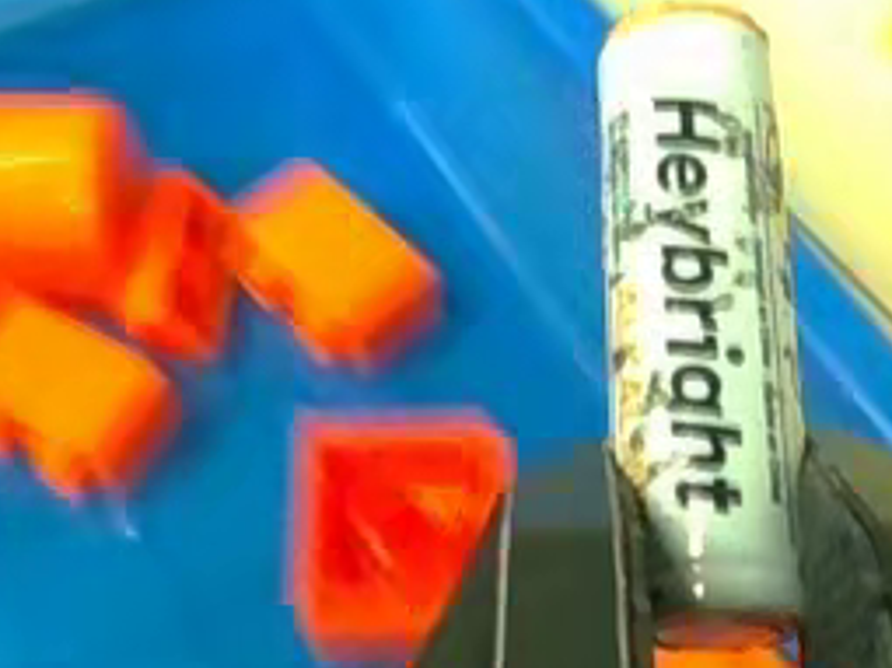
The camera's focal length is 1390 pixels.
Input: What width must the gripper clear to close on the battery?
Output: 1.4 cm
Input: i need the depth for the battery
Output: 10.2 cm
